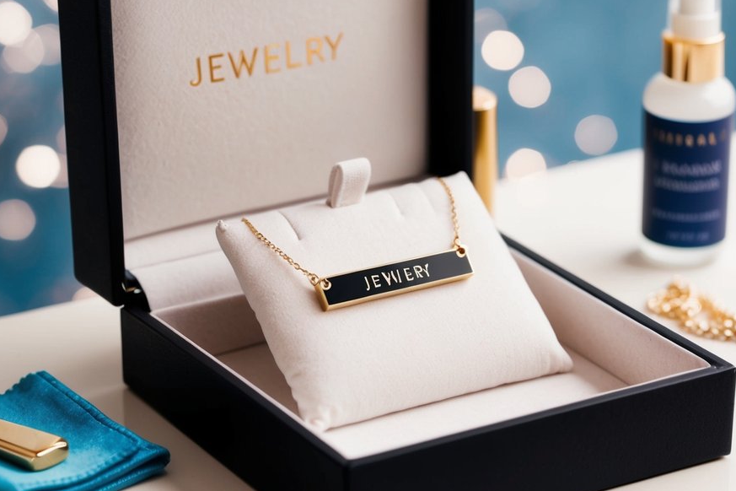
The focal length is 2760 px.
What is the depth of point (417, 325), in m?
0.693
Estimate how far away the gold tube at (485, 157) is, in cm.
81.1
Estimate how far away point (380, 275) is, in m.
0.693
